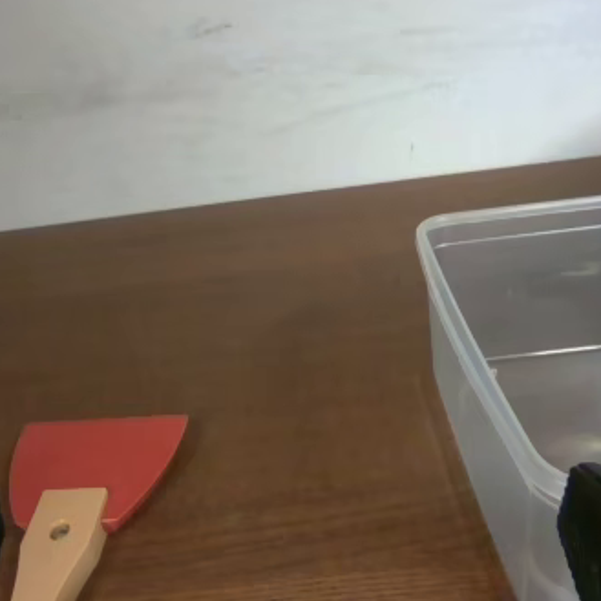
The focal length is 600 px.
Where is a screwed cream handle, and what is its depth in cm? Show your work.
Pixel: (66, 534)
Edge pixels: (21, 544), (98, 560)
Size in pixels = √((98 − 21)² + (560 − 544)²) = 79 px
Real size ≈ 3.6 cm
Depth = focal length × real size / size in pixels = 600 × 3.6 / 79 = 27.3 cm
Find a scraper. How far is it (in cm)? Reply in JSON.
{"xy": [90, 466], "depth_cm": 31.0}
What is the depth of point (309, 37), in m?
0.55
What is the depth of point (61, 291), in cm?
50.3
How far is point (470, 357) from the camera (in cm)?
22.7
